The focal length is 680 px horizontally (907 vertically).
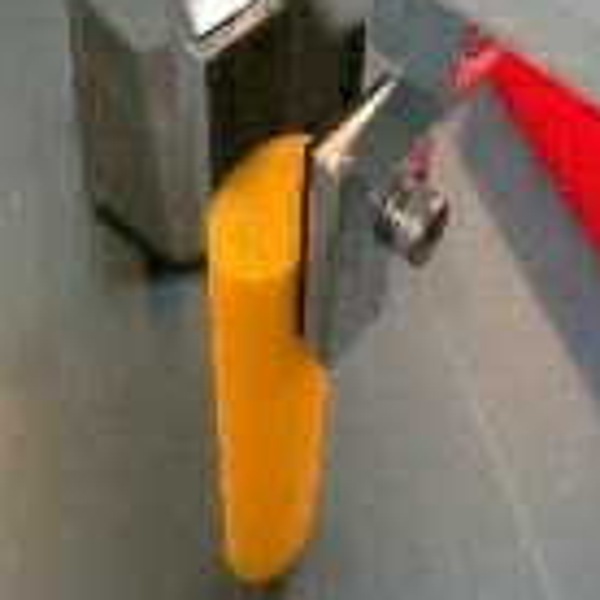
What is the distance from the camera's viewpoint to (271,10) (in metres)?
0.145

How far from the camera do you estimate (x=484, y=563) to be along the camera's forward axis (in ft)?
0.729

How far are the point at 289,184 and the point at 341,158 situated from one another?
3.2 cm

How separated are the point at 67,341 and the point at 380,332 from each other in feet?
0.410

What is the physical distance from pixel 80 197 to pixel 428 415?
0.172 meters

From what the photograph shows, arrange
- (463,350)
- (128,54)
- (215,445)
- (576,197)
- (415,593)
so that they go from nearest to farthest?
(415,593) < (215,445) < (463,350) < (576,197) < (128,54)

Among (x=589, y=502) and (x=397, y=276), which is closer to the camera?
(x=589, y=502)

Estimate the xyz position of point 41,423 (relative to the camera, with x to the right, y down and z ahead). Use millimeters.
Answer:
(-97, 35, 246)

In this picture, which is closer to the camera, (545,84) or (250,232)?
(250,232)

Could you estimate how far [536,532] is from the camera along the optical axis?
0.752 ft

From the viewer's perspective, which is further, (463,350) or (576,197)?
(576,197)

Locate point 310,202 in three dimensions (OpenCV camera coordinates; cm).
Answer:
(0.2, -1.3, 12.9)

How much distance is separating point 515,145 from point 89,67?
0.198 metres

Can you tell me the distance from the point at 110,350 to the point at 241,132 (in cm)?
13.4

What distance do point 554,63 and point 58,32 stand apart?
1.174ft

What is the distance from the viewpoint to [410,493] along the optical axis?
23.5 cm

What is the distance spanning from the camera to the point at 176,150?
1.045 ft

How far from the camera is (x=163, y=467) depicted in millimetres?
238

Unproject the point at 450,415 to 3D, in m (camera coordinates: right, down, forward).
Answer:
(0.055, 0.032, 0.253)

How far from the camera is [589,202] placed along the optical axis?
30.2cm

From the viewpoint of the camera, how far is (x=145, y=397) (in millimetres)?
253

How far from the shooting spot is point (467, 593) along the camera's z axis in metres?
0.217

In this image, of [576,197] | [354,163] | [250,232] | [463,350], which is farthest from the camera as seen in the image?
[576,197]
